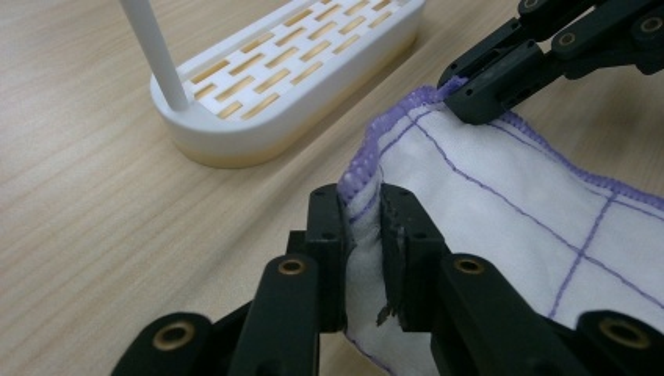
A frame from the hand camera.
The picture puts the point at (594, 38) at a depth of 11.2 centimeters.
The real-world distance between the point at (608, 33) and the point at (631, 25) is approximately 0.6 centimeters.
As the crow flies, the point at (561, 273) to the point at (594, 38) is 7.9 centimeters.
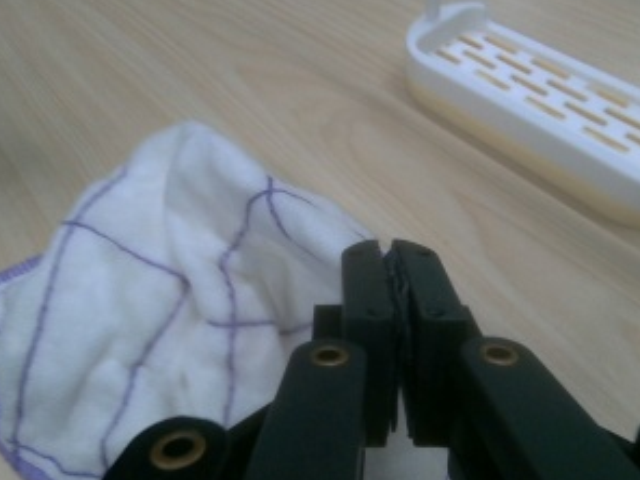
The picture puts the point at (52, 102) at a depth of 28.8 centimeters.
The real-world distance between the point at (517, 85) and the point at (33, 418) is approximately 24.9 centimeters.
As the crow flies, the point at (184, 254) to the point at (383, 197) is 9.4 centimeters.
